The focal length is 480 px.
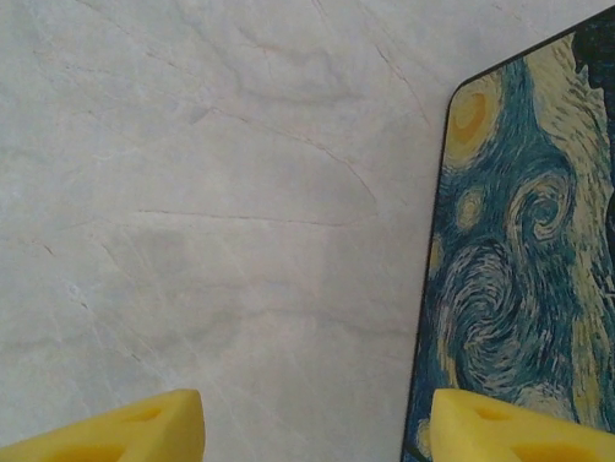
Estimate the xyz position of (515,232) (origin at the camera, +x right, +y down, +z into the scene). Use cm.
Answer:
(8.7, 0.1, 20.0)

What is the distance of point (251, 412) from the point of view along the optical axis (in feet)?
0.75

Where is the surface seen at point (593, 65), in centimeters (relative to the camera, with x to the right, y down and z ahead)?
(10.7, -6.2, 17.7)

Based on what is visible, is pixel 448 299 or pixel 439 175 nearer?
pixel 448 299

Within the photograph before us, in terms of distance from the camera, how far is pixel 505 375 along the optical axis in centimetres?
19.1

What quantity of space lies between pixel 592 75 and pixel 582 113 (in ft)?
0.05

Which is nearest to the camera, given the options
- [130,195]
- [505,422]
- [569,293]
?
[505,422]

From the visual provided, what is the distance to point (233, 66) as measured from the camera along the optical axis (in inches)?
9.19

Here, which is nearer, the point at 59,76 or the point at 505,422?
the point at 505,422

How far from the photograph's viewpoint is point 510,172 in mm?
210

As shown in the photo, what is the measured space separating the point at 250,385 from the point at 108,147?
0.13 m

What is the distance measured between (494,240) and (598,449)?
153 millimetres

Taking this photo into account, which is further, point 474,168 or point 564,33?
point 474,168

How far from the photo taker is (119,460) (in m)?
0.07

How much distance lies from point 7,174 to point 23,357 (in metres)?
0.08

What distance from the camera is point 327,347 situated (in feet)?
0.79

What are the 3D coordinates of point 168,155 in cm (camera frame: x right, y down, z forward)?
(-6.4, -3.5, 22.3)

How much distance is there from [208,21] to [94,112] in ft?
0.23

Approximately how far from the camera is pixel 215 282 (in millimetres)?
227

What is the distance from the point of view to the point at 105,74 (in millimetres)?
216

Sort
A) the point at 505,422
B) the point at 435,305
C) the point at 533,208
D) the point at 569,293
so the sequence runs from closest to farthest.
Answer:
the point at 505,422 → the point at 569,293 → the point at 533,208 → the point at 435,305

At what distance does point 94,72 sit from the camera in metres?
0.21

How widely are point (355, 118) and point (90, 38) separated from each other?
131 millimetres
